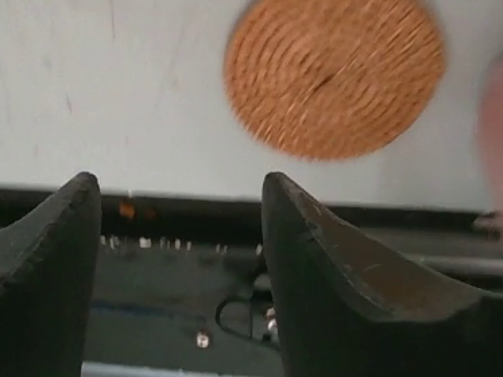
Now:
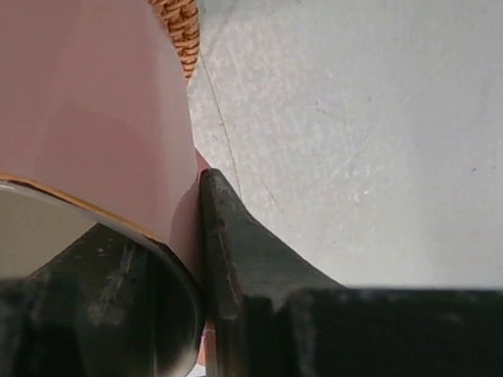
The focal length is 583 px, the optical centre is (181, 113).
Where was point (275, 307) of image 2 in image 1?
on the gripper
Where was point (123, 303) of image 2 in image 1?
on the gripper
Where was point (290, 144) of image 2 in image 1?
out of view
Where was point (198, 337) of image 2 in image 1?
on the gripper
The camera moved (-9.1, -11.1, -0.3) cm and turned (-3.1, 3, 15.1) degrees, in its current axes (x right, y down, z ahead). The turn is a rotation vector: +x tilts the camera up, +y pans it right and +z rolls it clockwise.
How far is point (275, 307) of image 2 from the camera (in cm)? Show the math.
Same point in image 1: it moves with the camera, so can't triangulate
Estimated depth ≈ 4.1 cm
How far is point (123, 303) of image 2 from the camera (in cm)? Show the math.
Same point in image 1: it moves with the camera, so can't triangulate
Estimated depth ≈ 7.1 cm
